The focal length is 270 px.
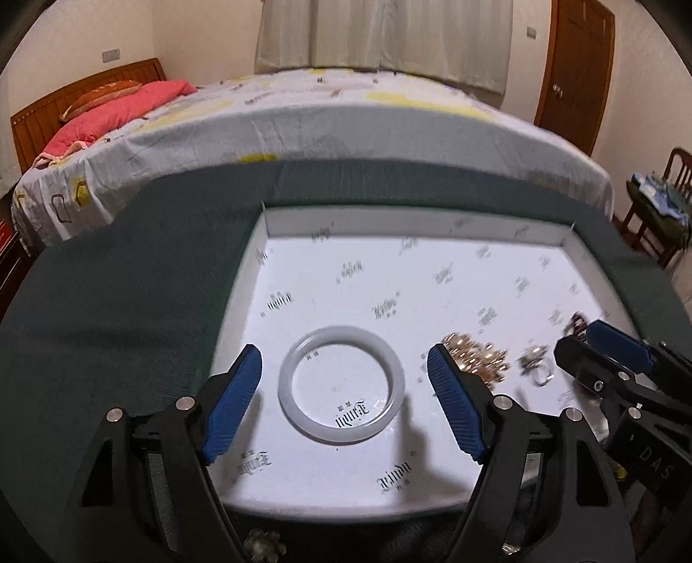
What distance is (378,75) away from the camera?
1130 millimetres

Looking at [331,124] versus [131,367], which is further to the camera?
[331,124]

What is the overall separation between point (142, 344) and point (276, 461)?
127 millimetres

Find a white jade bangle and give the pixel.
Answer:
[341, 384]

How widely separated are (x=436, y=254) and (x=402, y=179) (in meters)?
0.18

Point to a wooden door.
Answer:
(576, 63)

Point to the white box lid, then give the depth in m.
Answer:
[415, 222], 0.225 m

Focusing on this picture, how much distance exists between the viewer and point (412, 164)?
0.40 meters

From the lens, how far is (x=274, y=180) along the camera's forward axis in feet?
1.15

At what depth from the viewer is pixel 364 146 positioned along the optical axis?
0.41 m

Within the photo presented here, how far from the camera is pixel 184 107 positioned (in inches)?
23.67

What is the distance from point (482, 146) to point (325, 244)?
0.38 meters

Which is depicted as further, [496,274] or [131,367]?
[496,274]

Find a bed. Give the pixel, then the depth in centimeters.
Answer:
(323,115), 38.9 centimeters

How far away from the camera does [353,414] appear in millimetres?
132

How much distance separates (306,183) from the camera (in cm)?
33.8

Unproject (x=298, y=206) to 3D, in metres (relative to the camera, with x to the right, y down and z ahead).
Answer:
(-0.039, -0.062, 0.214)

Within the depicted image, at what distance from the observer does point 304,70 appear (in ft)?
4.04

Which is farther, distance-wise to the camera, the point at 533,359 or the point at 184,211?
the point at 184,211

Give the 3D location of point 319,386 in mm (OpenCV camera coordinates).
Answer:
(-15, 59, 143)

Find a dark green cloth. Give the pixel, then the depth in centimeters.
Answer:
(127, 303), 17.4 centimeters

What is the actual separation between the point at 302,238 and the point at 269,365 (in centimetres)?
11.7
